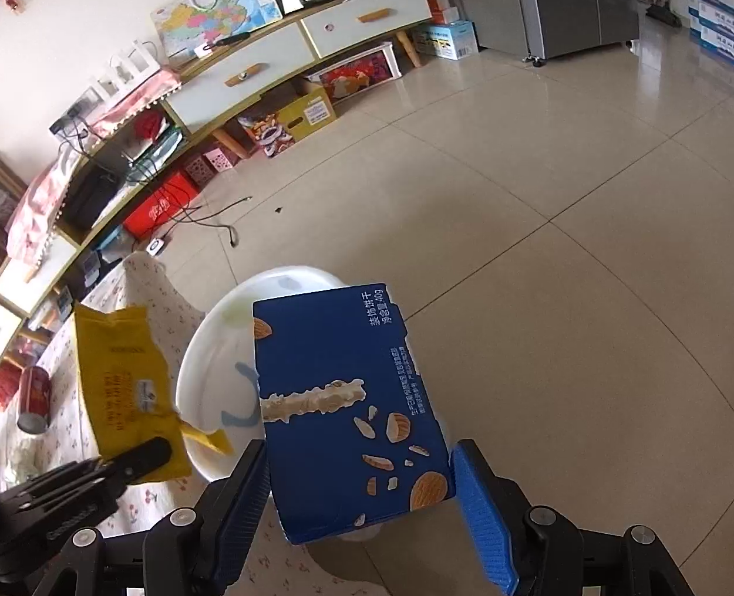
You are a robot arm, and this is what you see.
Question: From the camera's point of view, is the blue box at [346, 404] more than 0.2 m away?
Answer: Nope.

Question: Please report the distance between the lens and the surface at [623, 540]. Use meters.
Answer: 0.055

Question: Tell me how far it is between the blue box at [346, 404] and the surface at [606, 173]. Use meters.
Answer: 0.841

